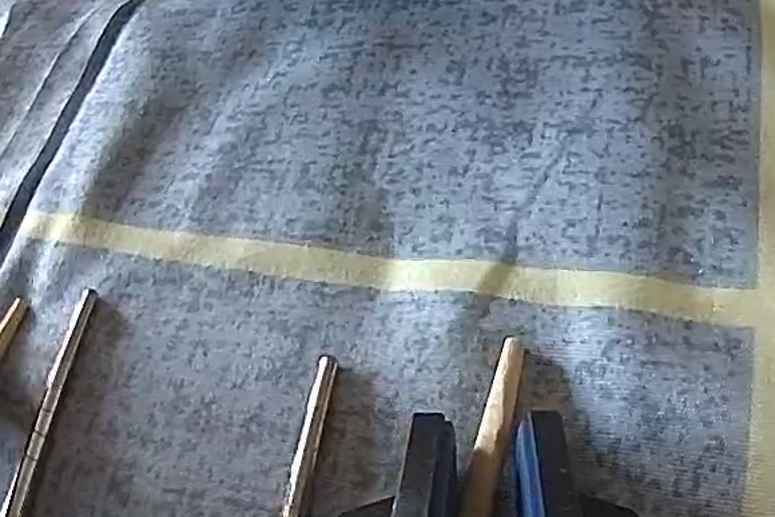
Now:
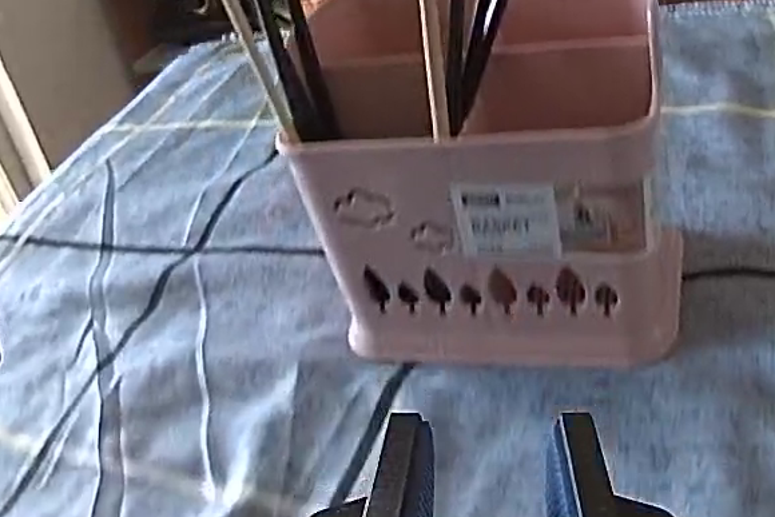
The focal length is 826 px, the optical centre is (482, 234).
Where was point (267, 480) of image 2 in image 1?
out of view
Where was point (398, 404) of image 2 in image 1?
[125, 39]
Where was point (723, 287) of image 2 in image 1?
out of view
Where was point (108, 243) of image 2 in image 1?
out of view
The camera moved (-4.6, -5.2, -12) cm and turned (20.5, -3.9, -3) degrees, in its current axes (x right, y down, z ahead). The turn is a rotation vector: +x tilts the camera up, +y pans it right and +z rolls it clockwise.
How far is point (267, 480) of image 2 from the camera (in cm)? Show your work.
Same point in image 1: out of view, so can't triangulate
Depth: about 31.2 cm
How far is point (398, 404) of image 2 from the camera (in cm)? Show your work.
Same point in image 1: (125, 39)
Lens distortion: too large to triangulate
Depth: about 33.5 cm
